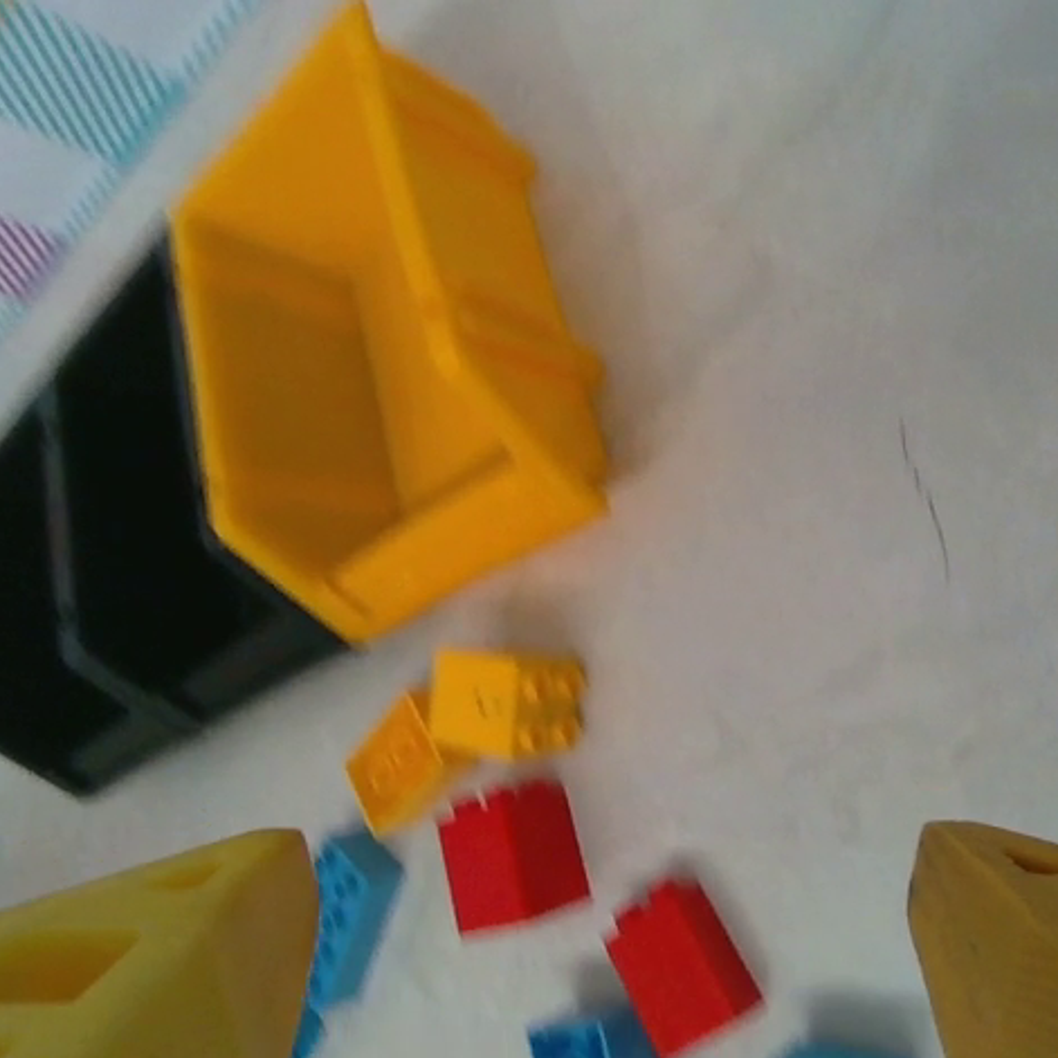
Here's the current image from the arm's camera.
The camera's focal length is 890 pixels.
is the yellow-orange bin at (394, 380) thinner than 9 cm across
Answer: No
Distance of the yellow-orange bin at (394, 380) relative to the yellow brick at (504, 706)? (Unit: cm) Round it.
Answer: Approx. 16 cm
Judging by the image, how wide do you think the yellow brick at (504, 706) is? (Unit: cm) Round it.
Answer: Approx. 3 cm
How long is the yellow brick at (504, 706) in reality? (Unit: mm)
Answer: Approx. 49 mm
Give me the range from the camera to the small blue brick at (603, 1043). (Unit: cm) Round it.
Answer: Approx. 26 cm
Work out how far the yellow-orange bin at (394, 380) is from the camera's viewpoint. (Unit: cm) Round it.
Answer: Approx. 36 cm
